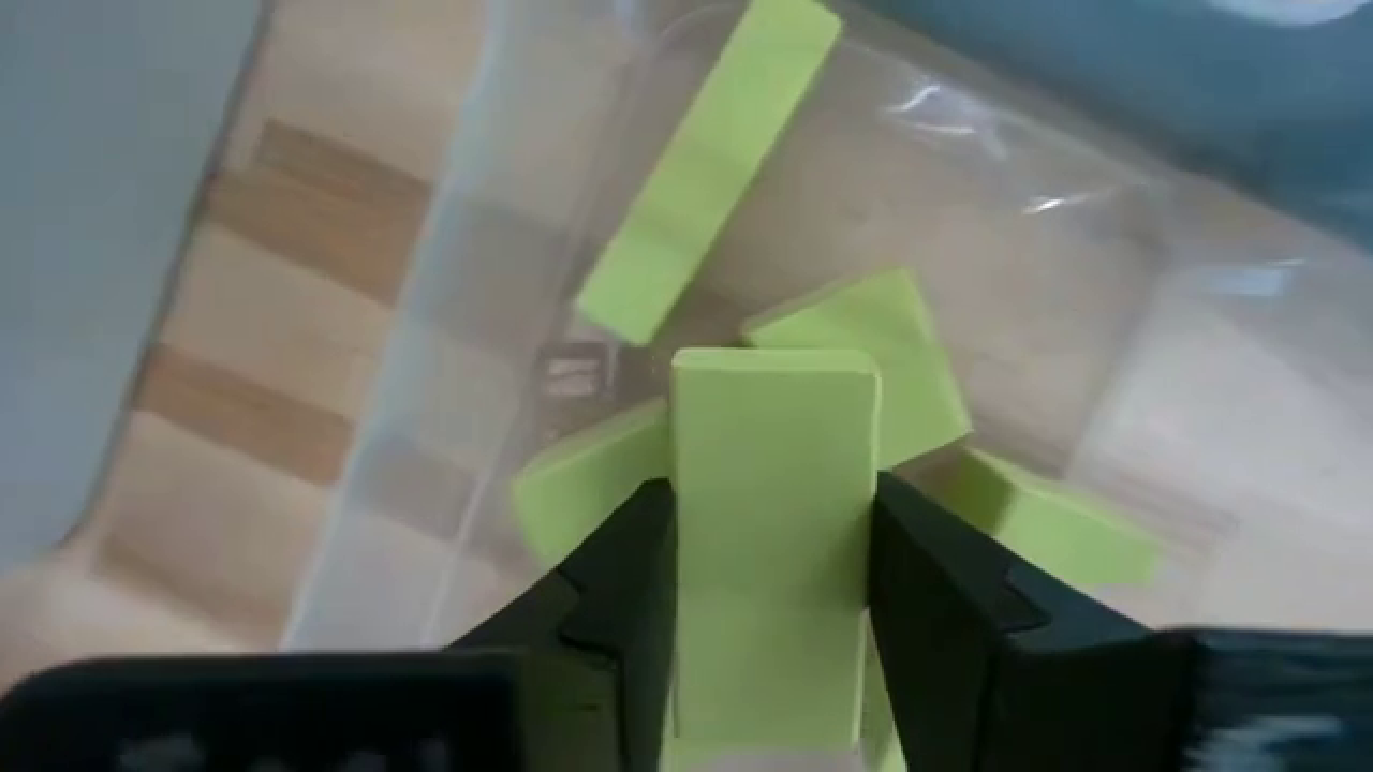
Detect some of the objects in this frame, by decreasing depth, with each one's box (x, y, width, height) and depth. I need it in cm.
1. clear plastic container: [285, 0, 1088, 650]; 14.8 cm
2. gray plastic object: [0, 0, 262, 573]; 14.1 cm
3. dark blue object: [862, 0, 511, 249]; 13.9 cm

